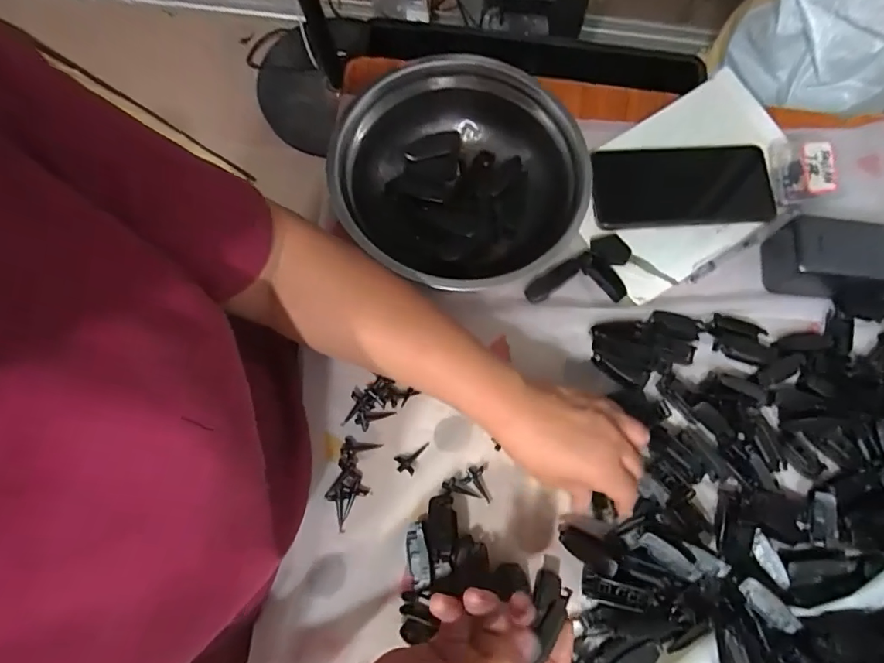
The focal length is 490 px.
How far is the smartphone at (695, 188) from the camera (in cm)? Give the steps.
Edges: (592, 190), (770, 184)
Real size across the view ≈ 16.6 cm
Size in the image = √((770 - 592)² + (190 - 184)²) = 178 px
Distance from the camera = focal length · real size / size in the image = 490 · 16.6 / 178 = 45.7 cm
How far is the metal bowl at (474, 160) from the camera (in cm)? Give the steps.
Edges: (326, 174), (591, 174)
Real size across the view ≈ 22.6 cm
Size in the image = 591 - 326 = 265 px
Distance from the camera = focal length · real size / size in the image = 490 · 22.6 / 265 = 41.8 cm
